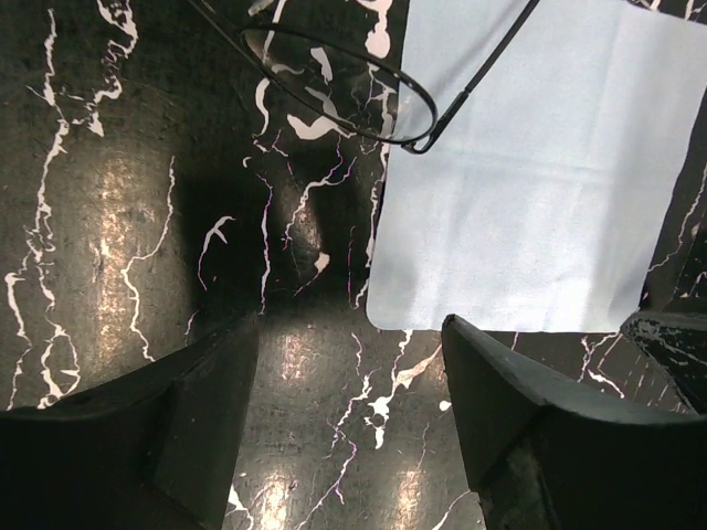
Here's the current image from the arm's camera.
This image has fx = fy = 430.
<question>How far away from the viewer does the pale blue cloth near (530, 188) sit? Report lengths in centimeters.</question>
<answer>Somewhere near 17.5 centimeters.</answer>
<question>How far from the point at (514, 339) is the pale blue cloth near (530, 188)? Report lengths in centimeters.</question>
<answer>roughly 6.8 centimeters</answer>
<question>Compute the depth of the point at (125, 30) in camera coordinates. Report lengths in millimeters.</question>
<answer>Estimated at 125 millimeters.</answer>
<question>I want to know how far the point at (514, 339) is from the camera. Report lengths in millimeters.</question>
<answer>195 millimeters, roughly.</answer>
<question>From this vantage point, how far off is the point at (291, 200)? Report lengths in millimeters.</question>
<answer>It's 152 millimeters away.</answer>
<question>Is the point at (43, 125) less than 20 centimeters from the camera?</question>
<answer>yes</answer>
